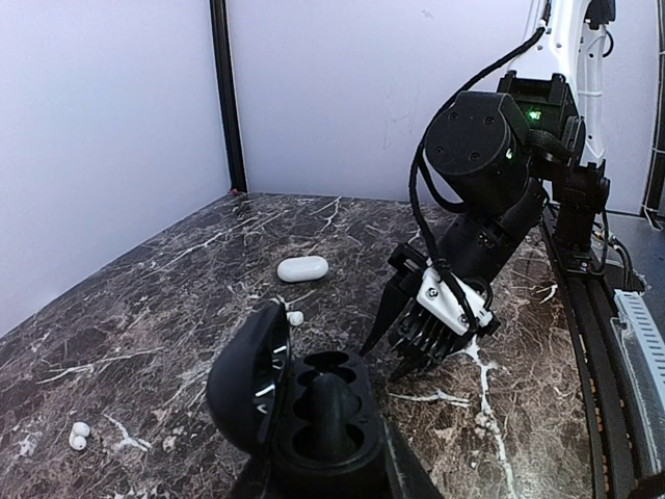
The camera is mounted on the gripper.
Looking at this photo, what's the depth of the surface at column 231, row 461?
Options: 0.334 metres | 0.165 metres | 0.116 metres | 0.235 metres
0.235 metres
Checking: how far is the surface at column 257, row 208 from my camera right now?
Options: 0.454 metres | 2.000 metres | 1.220 metres | 0.744 metres
0.744 metres
How far away from the viewer does the surface at column 448, row 382 sit?
Options: 0.168 metres | 0.290 metres | 0.098 metres | 0.500 metres
0.290 metres
Distance from the surface at column 238, row 231 to the surface at column 231, row 461?
Options: 0.048 metres | 0.459 metres | 0.216 metres | 0.102 metres
0.459 metres
Please report the distance between the lens and the surface at column 186, row 227.
Options: 0.683 metres | 0.383 metres
0.683 metres
